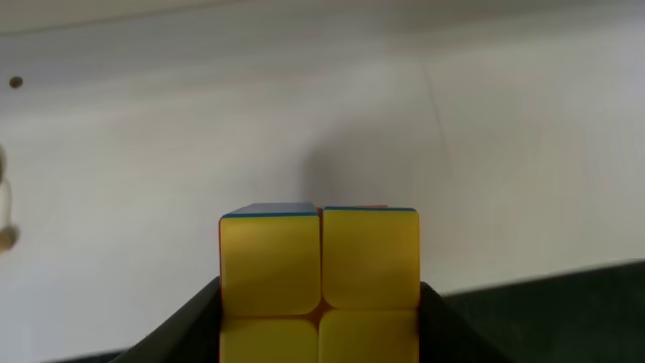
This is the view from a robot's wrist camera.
Operator: the camera and the yellow-faced plastic puzzle cube at pixel (314, 267) less than 5 centimetres apart? Write 1 for yes and 0 for no.
Robot: 0
Operator: Work out whether the point at (330, 224) or the point at (221, 152) is the more distant one.
Robot: the point at (221, 152)
Operator: which is nearer, the point at (27, 76) or the point at (18, 284)
Robot: the point at (18, 284)
Operator: Check whether the distance from the camera to the point at (587, 329) exceeds 42 centimetres. Write 1 for yes and 0 for no.
Robot: 0
Operator: From the viewpoint of this shot, is the point at (109, 125) under 32 centimetres away? Write 1 for yes and 0 for no.
Robot: 1
Operator: What's the camera depth reading for the point at (611, 295)? A rough figure will do. Spell it out.
Robot: eighteen centimetres
